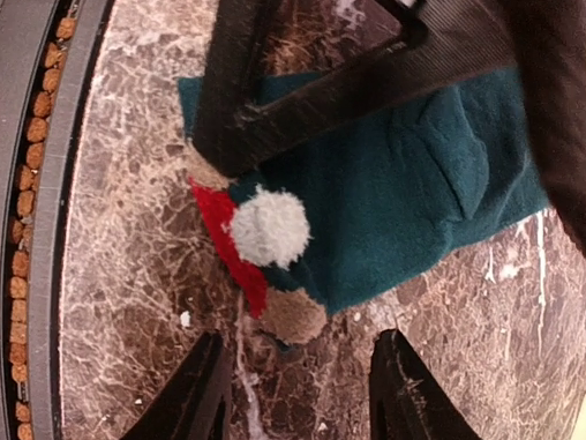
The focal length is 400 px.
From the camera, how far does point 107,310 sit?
114 mm

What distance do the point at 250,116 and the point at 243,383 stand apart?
0.091 m

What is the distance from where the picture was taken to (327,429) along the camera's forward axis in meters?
0.144

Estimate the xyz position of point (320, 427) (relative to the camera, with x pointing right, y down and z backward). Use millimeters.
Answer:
(11, 83, -142)

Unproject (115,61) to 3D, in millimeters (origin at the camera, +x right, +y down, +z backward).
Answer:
(-57, -50, -112)

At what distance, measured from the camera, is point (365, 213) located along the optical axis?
135mm

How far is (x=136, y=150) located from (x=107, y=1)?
5.3 centimetres

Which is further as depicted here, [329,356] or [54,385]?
[329,356]

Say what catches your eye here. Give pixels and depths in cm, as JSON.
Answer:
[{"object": "dark teal green sock", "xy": [400, 180], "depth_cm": 13.9}, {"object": "white pompom", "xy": [270, 228], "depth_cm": 10.3}]

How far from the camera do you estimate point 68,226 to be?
4.28 inches

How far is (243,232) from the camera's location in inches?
4.13

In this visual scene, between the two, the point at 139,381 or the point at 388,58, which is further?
the point at 139,381

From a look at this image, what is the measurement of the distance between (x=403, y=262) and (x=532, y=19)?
4.07 inches

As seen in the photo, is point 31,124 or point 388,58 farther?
point 31,124

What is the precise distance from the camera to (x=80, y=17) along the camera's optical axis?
106 millimetres

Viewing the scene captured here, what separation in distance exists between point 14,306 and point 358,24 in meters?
0.164

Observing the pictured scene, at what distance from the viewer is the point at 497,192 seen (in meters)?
0.156

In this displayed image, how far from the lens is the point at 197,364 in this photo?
6.4cm
